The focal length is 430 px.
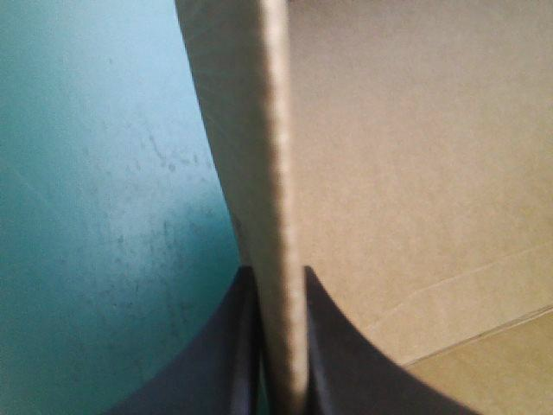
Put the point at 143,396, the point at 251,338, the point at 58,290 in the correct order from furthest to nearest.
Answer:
the point at 58,290
the point at 251,338
the point at 143,396

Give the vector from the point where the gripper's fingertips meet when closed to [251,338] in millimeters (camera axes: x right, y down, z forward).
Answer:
(-6, -2, -37)

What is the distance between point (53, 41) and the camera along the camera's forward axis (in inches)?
13.08

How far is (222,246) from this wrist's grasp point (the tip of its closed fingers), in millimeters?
208

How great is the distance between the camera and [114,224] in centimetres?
30.9

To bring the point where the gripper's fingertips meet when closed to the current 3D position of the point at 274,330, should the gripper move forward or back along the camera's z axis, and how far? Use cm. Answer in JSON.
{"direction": "back", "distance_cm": 3.0}

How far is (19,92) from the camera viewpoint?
31.6cm

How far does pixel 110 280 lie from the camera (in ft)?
0.979

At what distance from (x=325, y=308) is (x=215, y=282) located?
235mm

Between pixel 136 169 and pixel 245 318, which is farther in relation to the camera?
pixel 136 169

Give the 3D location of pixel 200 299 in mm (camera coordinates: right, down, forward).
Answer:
(-53, 82, 310)

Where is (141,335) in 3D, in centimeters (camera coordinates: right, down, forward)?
(-9.0, 10.3, 29.4)

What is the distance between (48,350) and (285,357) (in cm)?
25.1

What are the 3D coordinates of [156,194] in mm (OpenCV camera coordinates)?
(-87, 6, 322)

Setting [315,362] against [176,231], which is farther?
[176,231]

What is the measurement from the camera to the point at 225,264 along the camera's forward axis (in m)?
0.321

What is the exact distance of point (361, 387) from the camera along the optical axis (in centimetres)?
6.4

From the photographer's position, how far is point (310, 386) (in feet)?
0.240

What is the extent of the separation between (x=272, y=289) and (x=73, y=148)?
10.82 inches

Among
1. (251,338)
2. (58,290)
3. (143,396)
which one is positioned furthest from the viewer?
(58,290)

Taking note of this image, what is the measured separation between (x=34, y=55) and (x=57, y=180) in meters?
0.100

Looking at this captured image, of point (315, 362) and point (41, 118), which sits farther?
point (41, 118)

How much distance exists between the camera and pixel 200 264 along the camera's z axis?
1.039 ft

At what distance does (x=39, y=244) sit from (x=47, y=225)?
0.53 inches

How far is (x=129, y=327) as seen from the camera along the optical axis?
0.294 meters

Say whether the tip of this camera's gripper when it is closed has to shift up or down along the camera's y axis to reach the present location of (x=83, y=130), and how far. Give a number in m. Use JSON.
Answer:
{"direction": "up", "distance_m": 0.073}
